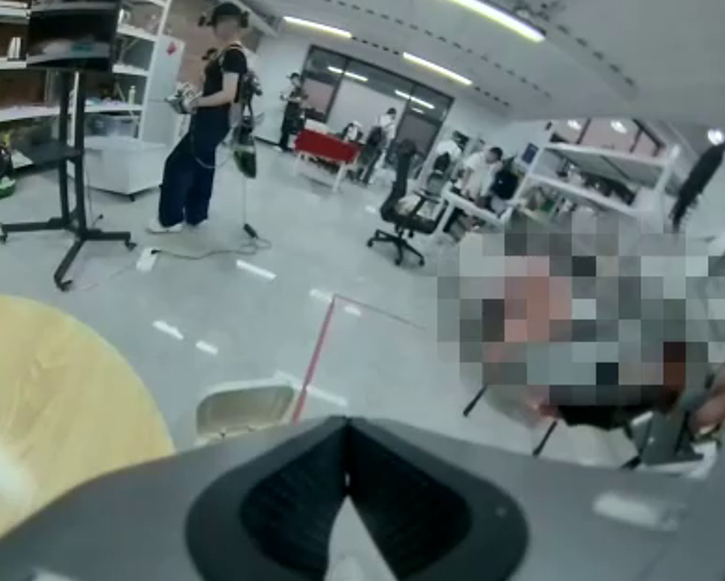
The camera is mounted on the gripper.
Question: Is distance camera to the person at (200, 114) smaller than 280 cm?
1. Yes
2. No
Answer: 1

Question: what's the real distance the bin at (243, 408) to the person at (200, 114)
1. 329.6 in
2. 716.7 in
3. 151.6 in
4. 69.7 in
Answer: 4

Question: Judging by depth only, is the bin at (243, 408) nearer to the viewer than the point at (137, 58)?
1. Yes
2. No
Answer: 1

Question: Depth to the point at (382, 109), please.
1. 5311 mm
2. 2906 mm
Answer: 1

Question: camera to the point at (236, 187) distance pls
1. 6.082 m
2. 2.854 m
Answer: 2

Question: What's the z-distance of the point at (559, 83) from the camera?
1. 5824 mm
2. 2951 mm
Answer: 2

